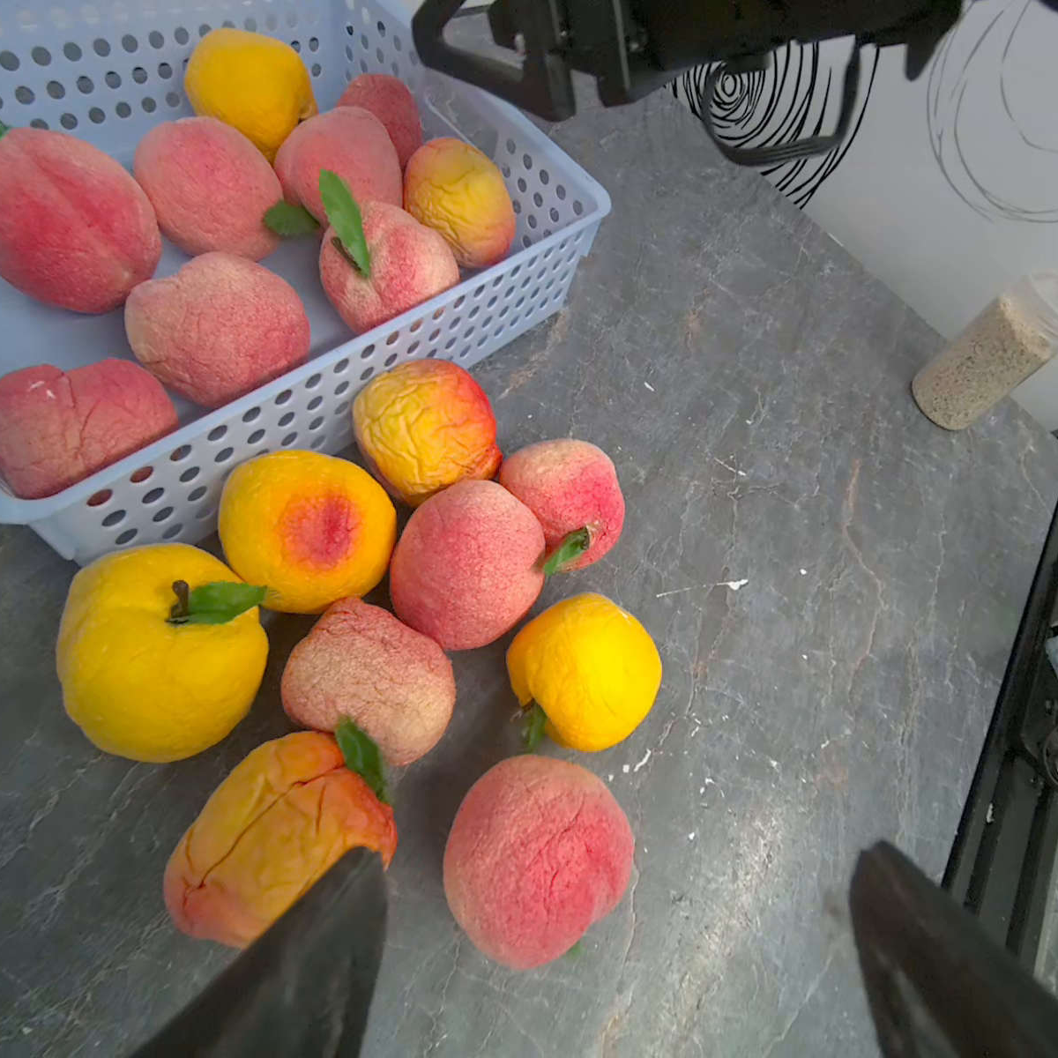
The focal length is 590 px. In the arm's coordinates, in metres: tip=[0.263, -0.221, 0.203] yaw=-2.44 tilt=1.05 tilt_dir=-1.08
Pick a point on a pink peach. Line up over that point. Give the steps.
Pink peach: pixel (49, 207)
Where the gripper would land: (483, 894)
Gap right in the image ≈ -0.222 m
Gap up in the image ≈ 0.247 m
Image right, in the arm's axes = (cos(yaw), sin(yaw)) = (cos(-2.44), sin(-2.44)) = (-0.764, -0.645)
Image up, in the arm's axes = (-sin(yaw), cos(yaw)) = (0.645, -0.764)
Move = gap right * image right + gap up * image up = -0.222 * (-0.764, -0.645) + 0.247 * (0.645, -0.764) = (0.329, -0.046) m
Target = tip + move = (0.263, -0.221) + (0.329, -0.046) = (0.592, -0.267) m
Distance to move = sqrt(0.329^2 + (-0.046)^2) = 0.332 m
Lined up already (within 0.02 m)? 0.332 >= 0.02, so no
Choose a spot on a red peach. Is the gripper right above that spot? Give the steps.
Red peach: pixel (61, 424)
Where the gripper would land: (483, 894)
Gap right in the image ≈ -0.181 m
Gap up in the image ≈ 0.148 m
Image right, in the arm's axes = (cos(yaw), sin(yaw)) = (cos(-2.44), sin(-2.44)) = (-0.764, -0.645)
Image up, in the arm's axes = (-sin(yaw), cos(yaw)) = (0.645, -0.764)
Move = gap right * image right + gap up * image up = -0.181 * (-0.764, -0.645) + 0.148 * (0.645, -0.764) = (0.234, 0.004) m
Target = tip + move = (0.263, -0.221) + (0.234, 0.004) = (0.497, -0.217) m
Distance to move = sqrt(0.234^2 + 0.004^2) = 0.234 m
Lined up (within 0.02 m)? 0.234 >= 0.02, so no
